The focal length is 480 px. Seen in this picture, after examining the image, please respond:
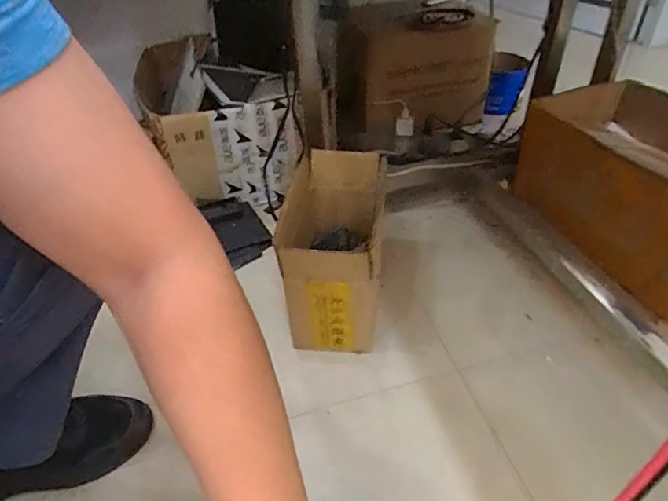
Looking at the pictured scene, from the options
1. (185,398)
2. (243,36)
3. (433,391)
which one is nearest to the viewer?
(185,398)

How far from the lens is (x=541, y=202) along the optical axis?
0.833m

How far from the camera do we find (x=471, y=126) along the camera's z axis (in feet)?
3.475

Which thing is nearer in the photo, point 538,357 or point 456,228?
point 538,357

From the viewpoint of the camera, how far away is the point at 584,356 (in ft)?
2.112

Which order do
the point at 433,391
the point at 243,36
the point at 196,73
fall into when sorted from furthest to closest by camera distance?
the point at 243,36 → the point at 196,73 → the point at 433,391

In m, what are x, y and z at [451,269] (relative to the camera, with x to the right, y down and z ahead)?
(0.198, 0.033, 0.813)

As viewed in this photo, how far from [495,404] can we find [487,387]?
0.079ft

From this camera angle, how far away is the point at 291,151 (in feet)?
2.867

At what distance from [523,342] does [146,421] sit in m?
0.519

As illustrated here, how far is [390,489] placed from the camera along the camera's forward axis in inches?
21.32

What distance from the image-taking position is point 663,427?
1.768ft

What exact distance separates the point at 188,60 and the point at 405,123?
45.5cm

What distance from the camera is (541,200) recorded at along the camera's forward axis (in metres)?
0.835

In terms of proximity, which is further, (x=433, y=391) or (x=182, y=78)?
(x=182, y=78)

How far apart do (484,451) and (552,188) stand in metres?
0.464

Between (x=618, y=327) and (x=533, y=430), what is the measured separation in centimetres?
18.4

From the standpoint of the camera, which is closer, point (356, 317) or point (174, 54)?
point (356, 317)

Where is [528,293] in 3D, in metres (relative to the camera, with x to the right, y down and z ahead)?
(0.303, 0.067, 0.750)

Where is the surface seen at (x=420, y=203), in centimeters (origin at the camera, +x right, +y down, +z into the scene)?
(15.7, -8.5, 88.0)

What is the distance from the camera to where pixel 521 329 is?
70.7 cm

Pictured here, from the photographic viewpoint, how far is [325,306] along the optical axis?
24.04 inches

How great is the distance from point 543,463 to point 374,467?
0.195 meters
